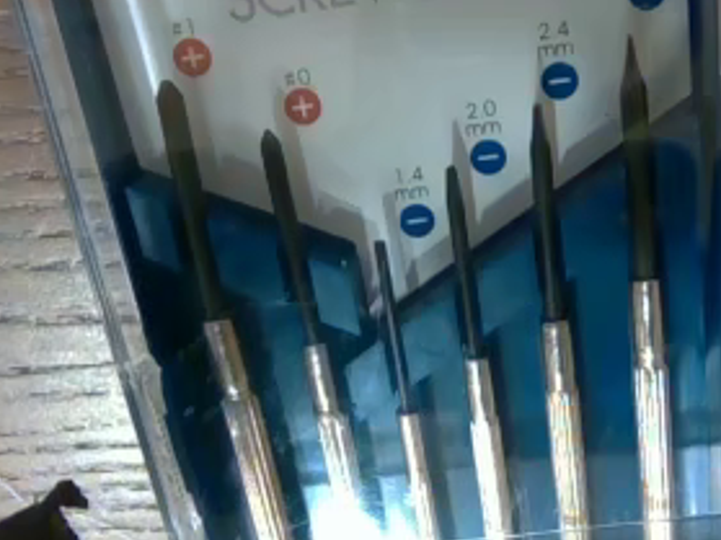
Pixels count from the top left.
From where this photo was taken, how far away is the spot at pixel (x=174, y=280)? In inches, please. 4.1
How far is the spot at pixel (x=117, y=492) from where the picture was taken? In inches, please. 4.9
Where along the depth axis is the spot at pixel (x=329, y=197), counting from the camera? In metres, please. 0.101
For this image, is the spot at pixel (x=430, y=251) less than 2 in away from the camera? no
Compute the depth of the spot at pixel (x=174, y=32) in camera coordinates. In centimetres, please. 9.8
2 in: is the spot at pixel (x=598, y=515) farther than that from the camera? yes
